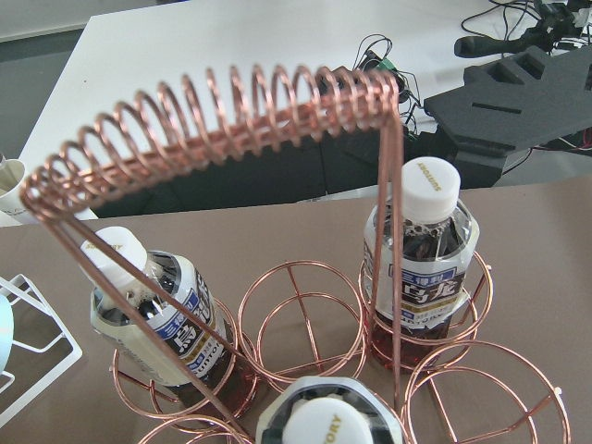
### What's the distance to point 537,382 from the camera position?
I'd say 14 inches.

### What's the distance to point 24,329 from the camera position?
I'd say 18 inches.

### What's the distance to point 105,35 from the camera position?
I'd say 38 inches.

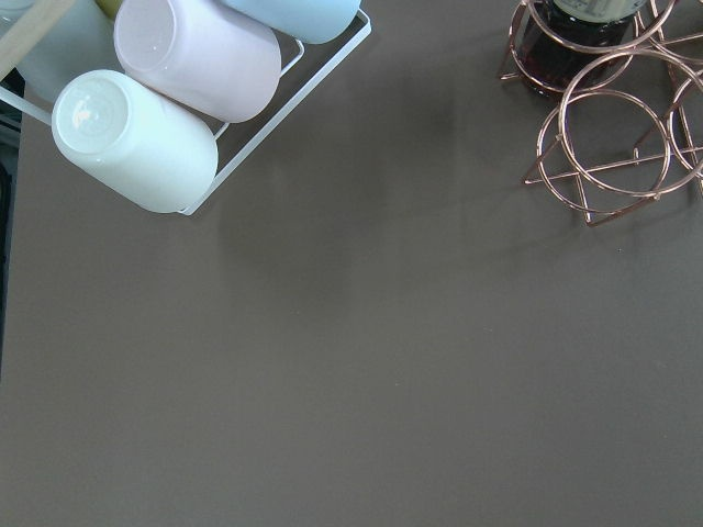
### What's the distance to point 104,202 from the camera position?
I'd say 18 inches.

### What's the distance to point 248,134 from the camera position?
I'd say 17 inches.

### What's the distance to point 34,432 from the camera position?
I'd say 18 inches.

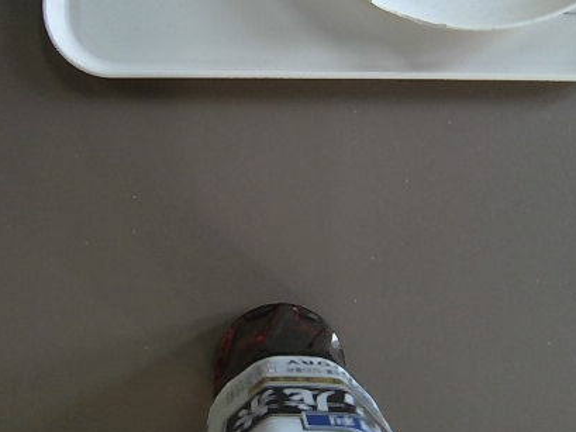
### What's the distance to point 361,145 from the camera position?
I'd say 13 inches.

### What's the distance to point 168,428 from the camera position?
I'd say 13 inches.

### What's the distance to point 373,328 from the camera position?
I'd say 14 inches.

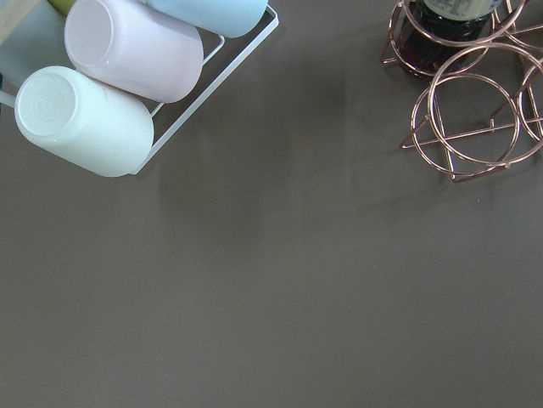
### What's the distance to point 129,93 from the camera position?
I'd say 13 inches.

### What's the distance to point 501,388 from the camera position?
I'd say 15 inches.

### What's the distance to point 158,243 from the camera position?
I'd say 17 inches.

